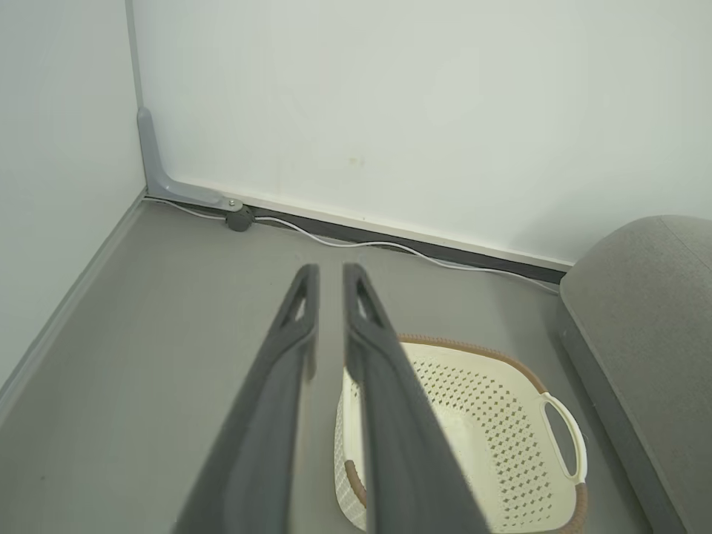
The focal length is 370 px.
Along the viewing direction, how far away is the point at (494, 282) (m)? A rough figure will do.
0.81 metres

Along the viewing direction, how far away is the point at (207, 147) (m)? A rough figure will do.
0.62 metres

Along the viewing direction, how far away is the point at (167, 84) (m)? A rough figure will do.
0.54 metres

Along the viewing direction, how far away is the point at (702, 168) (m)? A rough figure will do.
0.68 metres

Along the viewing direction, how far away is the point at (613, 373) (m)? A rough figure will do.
0.56 metres

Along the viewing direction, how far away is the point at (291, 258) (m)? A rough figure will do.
0.69 metres

